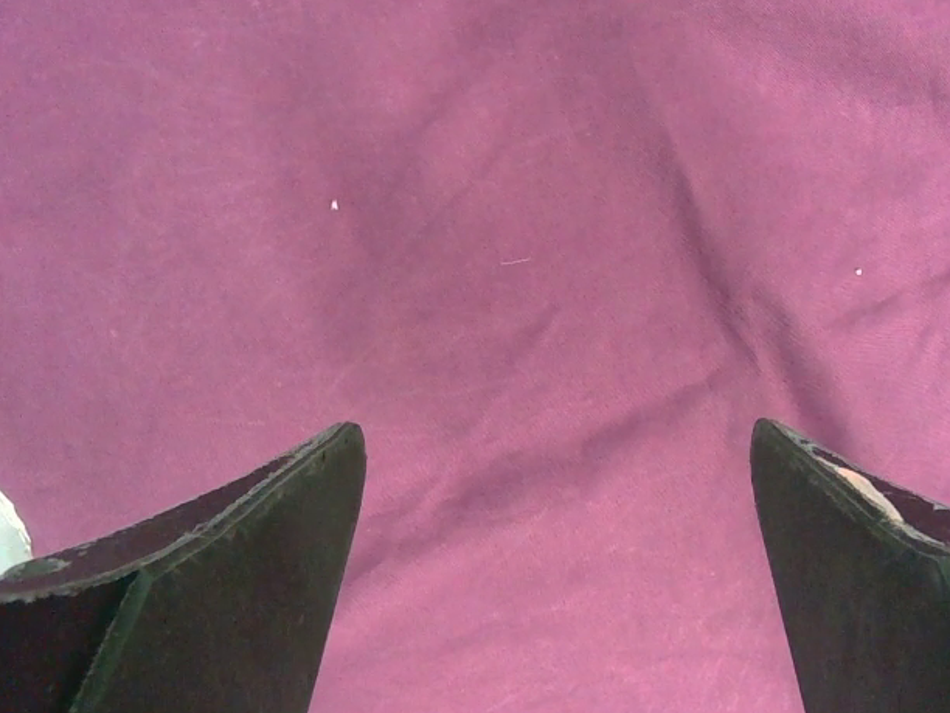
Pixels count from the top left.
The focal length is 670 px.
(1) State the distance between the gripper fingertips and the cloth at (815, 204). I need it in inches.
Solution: Distance is 5.7 inches.
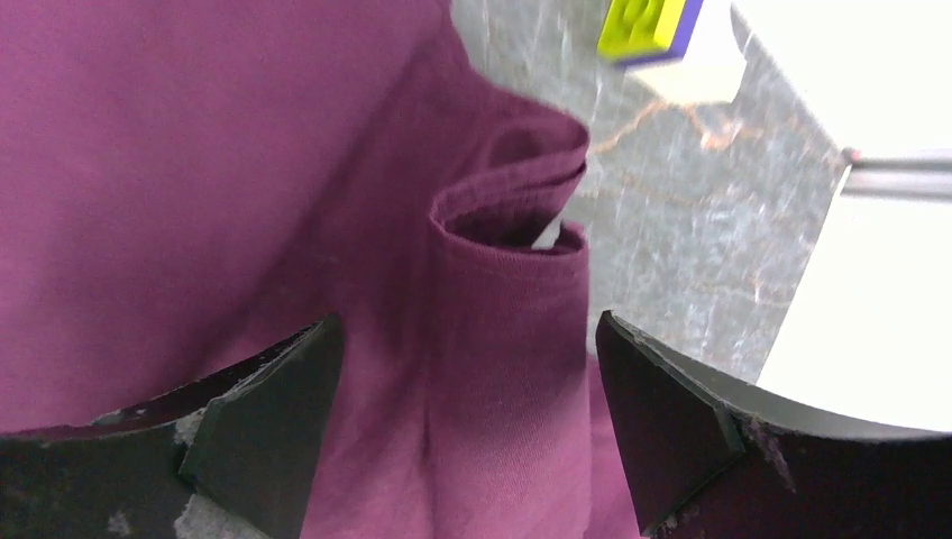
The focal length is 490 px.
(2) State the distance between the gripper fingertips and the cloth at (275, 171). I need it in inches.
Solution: Distance is 3.0 inches.
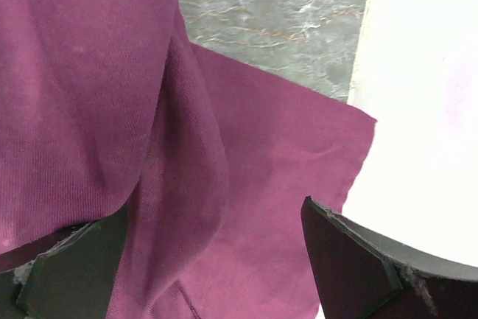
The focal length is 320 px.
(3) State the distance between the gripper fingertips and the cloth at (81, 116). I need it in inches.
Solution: Distance is 2.7 inches.
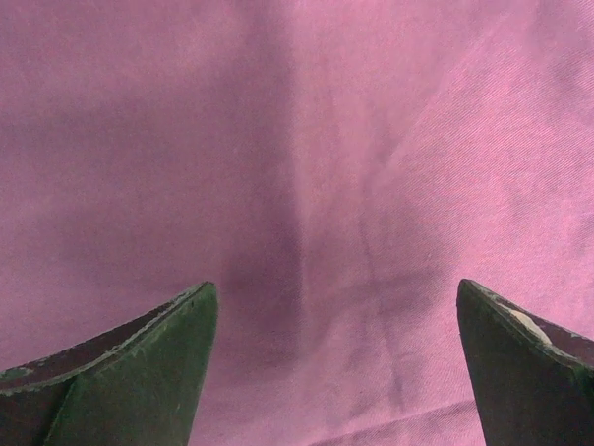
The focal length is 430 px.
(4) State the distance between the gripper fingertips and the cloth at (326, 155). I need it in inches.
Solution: Distance is 1.8 inches.
